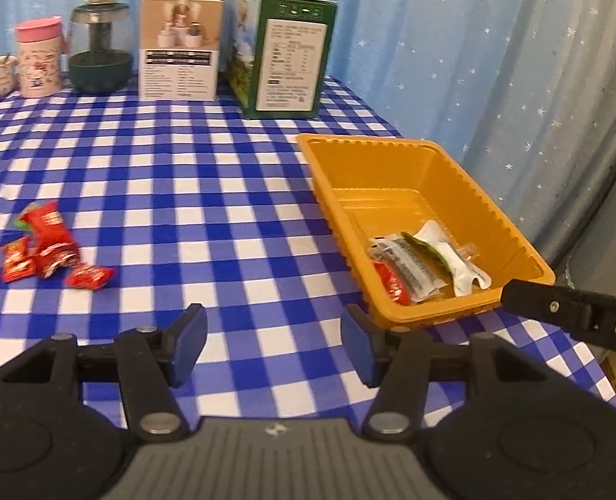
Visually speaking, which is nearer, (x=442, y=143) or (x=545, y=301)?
(x=545, y=301)

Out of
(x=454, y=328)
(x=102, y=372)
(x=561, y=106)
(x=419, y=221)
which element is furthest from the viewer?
(x=561, y=106)

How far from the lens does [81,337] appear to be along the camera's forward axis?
267 millimetres

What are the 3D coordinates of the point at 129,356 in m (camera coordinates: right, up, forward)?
(-0.041, -0.026, 0.082)

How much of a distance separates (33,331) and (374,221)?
375 millimetres

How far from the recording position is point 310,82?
0.58 metres

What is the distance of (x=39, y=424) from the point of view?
0.168 feet

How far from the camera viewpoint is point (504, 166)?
3.437 feet

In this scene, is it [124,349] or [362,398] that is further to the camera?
[362,398]

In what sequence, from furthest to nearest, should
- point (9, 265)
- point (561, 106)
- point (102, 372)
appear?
point (561, 106) > point (9, 265) > point (102, 372)

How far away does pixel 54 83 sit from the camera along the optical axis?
21.30 inches

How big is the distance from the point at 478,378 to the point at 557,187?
1.26 m

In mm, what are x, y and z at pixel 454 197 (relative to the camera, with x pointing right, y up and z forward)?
(187, 64, 466)

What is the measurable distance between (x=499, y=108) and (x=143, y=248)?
3.307 ft

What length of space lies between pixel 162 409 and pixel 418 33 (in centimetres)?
98.0

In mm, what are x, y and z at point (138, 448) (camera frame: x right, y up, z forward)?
(-27, -34, 54)

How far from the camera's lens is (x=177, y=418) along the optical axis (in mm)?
62

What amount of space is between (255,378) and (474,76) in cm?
98.7

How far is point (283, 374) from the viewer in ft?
0.95

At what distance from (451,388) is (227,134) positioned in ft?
1.44

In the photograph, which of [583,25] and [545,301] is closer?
[545,301]

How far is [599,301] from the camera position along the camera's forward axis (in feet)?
0.43

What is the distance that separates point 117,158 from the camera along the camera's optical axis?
0.44 meters
